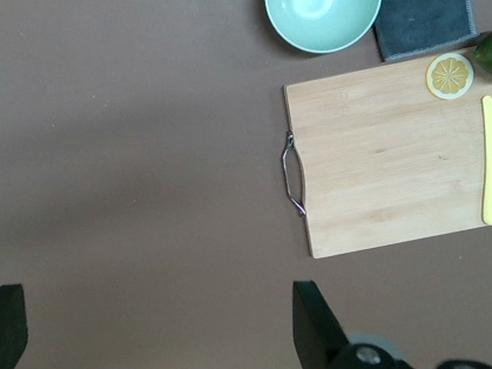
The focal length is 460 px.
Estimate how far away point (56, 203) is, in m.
0.600
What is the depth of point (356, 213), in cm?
59.4
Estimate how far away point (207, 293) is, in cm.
62.1
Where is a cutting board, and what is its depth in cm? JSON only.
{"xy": [392, 158], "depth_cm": 58.3}
